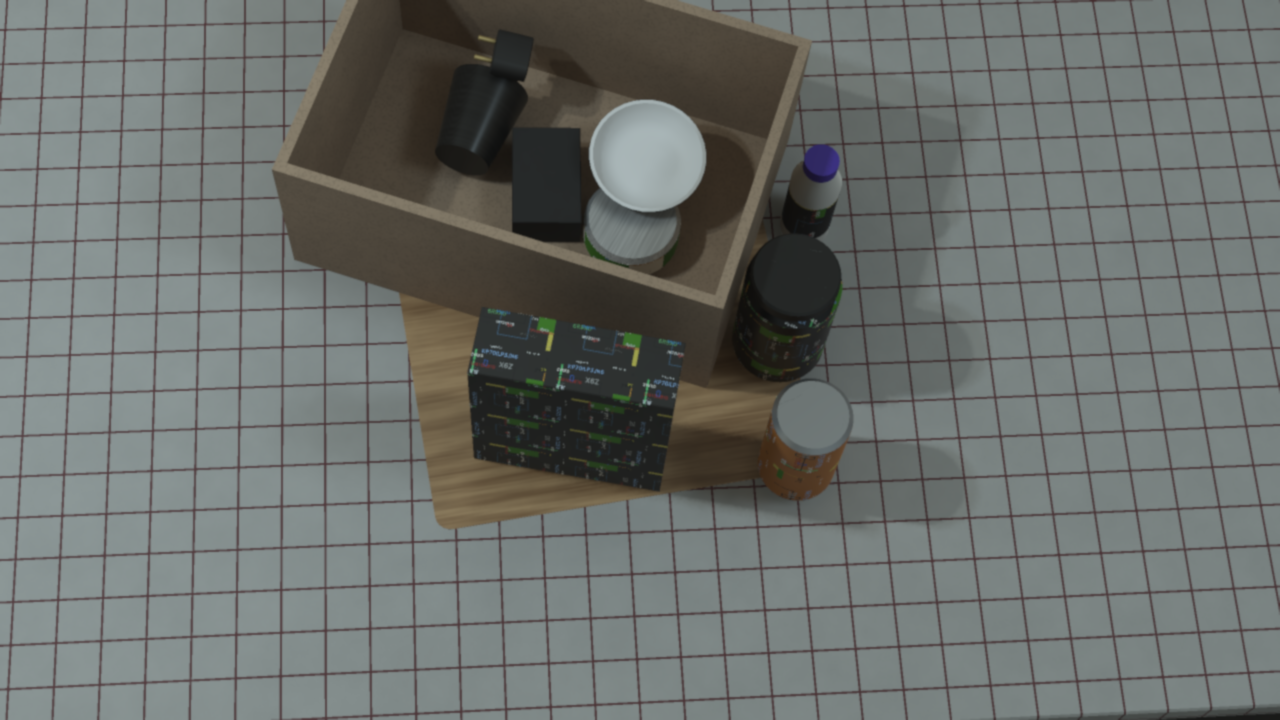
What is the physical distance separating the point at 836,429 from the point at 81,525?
63.0cm

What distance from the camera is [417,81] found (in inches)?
74.32

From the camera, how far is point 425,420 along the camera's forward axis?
1765mm

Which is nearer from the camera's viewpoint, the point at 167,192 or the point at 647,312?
the point at 647,312

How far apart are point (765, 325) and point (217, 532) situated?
48.7 cm

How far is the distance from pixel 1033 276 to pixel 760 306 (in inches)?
11.95

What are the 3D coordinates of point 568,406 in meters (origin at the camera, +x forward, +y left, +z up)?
(1.603, 0.056, -0.036)

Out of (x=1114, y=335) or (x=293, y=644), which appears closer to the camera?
(x=293, y=644)

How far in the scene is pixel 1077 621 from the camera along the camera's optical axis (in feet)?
5.659

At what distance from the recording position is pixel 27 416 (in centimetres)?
175.0

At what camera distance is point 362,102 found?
1845mm

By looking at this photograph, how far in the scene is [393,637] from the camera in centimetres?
169.2

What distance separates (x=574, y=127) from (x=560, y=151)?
0.208ft

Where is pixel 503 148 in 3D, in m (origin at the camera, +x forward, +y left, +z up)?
(1.866, 0.123, 0.191)

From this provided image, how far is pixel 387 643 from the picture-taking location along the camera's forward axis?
5.543 feet

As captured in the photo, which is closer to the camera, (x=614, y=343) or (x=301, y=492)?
(x=614, y=343)

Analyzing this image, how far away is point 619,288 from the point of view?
165.8 cm
